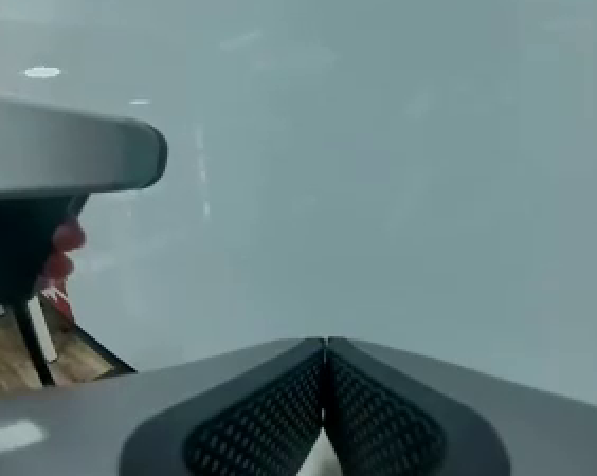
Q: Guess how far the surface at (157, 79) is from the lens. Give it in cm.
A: 19.5
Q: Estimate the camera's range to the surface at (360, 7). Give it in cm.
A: 11.4
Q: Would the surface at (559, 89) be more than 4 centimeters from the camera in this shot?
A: yes
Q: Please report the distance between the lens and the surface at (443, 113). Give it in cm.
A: 11.2
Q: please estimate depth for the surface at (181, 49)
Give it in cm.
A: 17.7
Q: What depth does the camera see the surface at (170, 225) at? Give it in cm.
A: 22.8
